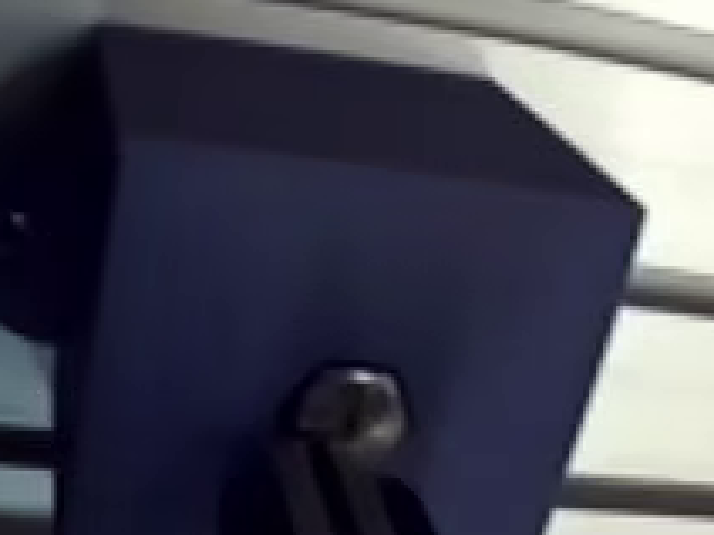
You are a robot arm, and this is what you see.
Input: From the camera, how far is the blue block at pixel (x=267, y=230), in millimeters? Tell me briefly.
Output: The camera sees the blue block at pixel (x=267, y=230) at a depth of 170 mm.
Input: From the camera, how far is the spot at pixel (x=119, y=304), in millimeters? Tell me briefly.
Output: The camera sees the spot at pixel (x=119, y=304) at a depth of 169 mm.
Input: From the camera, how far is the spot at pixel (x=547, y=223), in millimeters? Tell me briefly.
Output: The camera sees the spot at pixel (x=547, y=223) at a depth of 179 mm.
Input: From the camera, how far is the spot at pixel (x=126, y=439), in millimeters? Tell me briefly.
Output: The camera sees the spot at pixel (x=126, y=439) at a depth of 177 mm.
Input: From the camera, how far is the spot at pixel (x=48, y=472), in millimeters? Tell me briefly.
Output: The camera sees the spot at pixel (x=48, y=472) at a depth of 256 mm.
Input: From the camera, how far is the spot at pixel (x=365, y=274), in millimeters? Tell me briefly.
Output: The camera sees the spot at pixel (x=365, y=274) at a depth of 176 mm.
